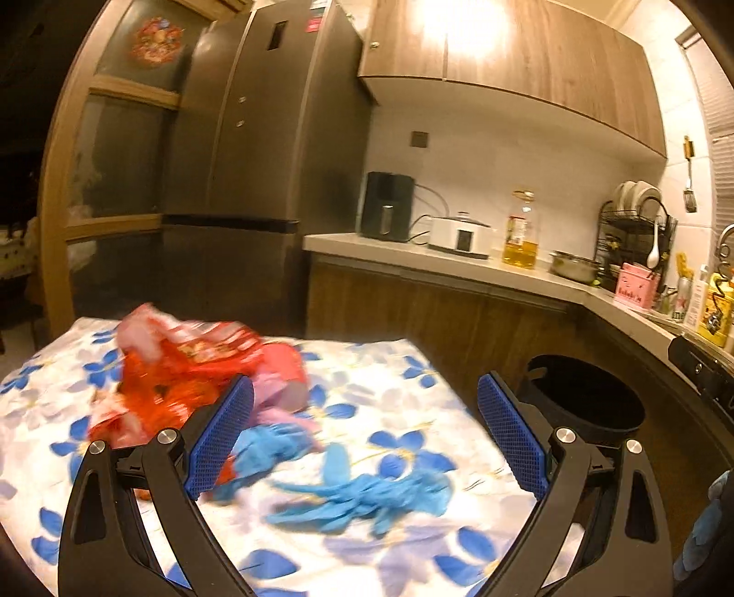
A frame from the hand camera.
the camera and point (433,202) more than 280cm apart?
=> Nope
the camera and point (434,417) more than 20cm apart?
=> Yep
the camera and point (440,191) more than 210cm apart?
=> Nope
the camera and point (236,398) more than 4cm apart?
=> Yep
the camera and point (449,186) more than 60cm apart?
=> Yep
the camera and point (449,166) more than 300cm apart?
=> Nope
